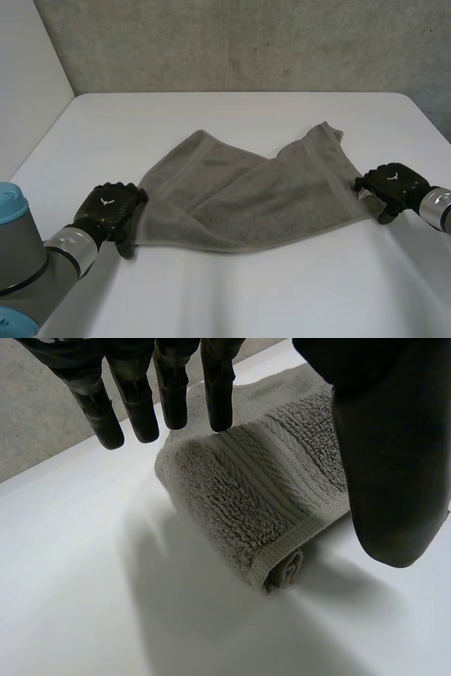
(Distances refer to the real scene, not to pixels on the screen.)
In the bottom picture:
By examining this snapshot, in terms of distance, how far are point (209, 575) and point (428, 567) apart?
0.096 metres

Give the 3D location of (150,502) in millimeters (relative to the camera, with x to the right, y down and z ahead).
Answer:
(-66, -5, 243)

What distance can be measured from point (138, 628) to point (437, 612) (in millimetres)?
126

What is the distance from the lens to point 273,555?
0.097m

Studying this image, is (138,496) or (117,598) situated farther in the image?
(138,496)

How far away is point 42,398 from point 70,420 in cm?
6.2

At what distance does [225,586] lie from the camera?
5.29 inches

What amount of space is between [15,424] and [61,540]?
1.550ft

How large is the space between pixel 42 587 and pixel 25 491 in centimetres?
30.8

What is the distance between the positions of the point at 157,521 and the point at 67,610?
0.082 meters

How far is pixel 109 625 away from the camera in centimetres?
14.6

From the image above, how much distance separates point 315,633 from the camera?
0.101 meters

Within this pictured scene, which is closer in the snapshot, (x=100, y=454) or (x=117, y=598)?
(x=117, y=598)

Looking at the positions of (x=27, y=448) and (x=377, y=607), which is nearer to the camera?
(x=377, y=607)

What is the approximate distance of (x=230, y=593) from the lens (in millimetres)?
130

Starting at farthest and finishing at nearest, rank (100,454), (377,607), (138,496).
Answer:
(100,454) → (138,496) → (377,607)

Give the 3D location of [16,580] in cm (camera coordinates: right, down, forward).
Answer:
(-16.7, 5.7, 21.9)

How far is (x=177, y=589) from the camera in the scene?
0.483 feet

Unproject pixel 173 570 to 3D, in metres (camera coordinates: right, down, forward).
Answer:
(-0.031, 0.035, 0.161)

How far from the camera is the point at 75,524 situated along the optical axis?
265 millimetres

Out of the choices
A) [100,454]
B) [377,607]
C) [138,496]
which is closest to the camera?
[377,607]

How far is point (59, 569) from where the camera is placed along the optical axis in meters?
0.210

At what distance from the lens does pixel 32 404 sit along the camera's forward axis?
0.564m
